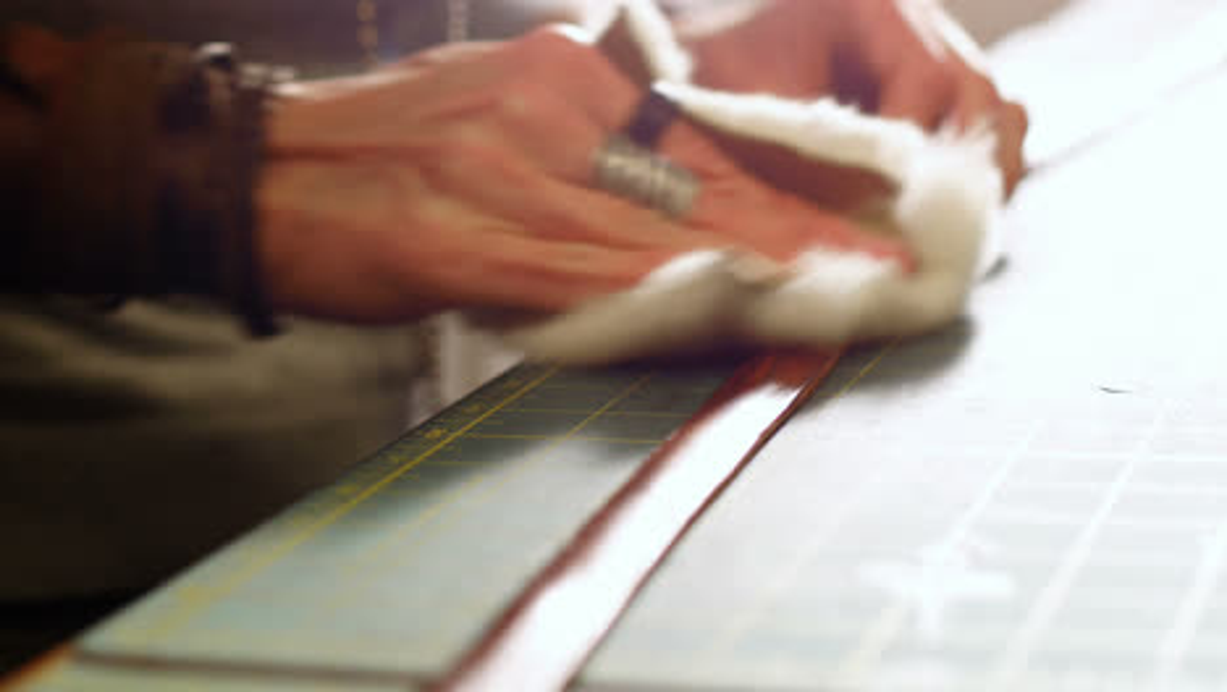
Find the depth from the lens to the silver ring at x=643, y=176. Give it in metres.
~0.365 m
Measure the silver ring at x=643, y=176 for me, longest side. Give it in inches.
~0.9 in
